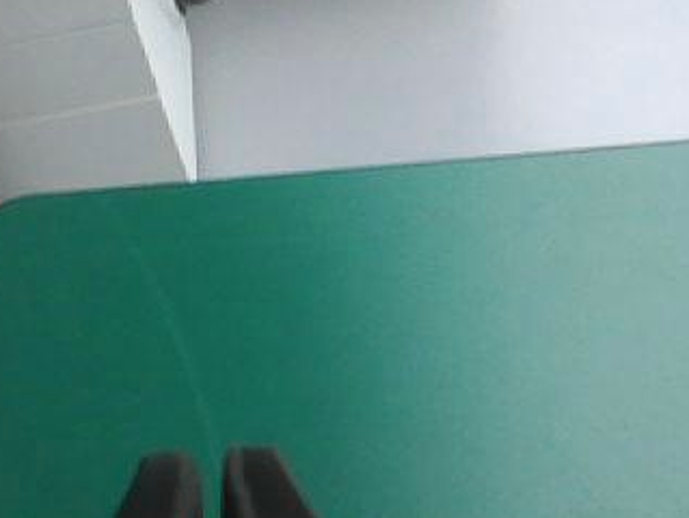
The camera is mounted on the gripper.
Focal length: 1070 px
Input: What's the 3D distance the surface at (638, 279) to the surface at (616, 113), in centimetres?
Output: about 109.1cm
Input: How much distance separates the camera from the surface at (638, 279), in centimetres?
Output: about 54.9cm
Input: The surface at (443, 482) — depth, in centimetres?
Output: about 48.7cm
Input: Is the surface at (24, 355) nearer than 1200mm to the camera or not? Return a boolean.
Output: true
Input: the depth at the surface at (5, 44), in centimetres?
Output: about 130.0cm
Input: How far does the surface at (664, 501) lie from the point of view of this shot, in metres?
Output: about 0.477m
